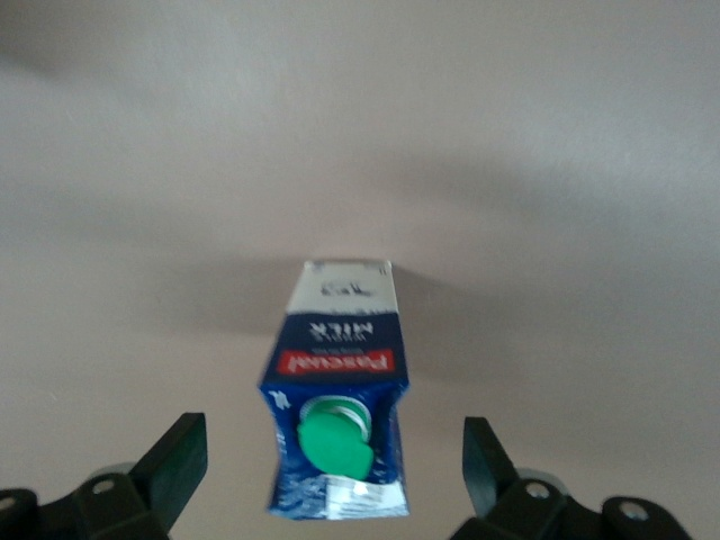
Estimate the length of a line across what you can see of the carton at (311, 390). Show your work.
Actual span ≈ 6.9 cm
Endpoints: (260, 390), (406, 390)
Span in pixels = 406 − 260 = 146 px
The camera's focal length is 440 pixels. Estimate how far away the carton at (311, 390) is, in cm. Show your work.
Depth = focal length × actual span ÷ span in pixels = 440 × 6.9 ÷ 146 = 20.8 cm
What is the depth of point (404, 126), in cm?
34.2
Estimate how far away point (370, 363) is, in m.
0.219
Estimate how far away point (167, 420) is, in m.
0.431
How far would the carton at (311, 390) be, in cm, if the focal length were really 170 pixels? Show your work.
Depth = focal length × actual span ÷ span in pixels = 170 × 6.9 ÷ 146 = 8.0 cm
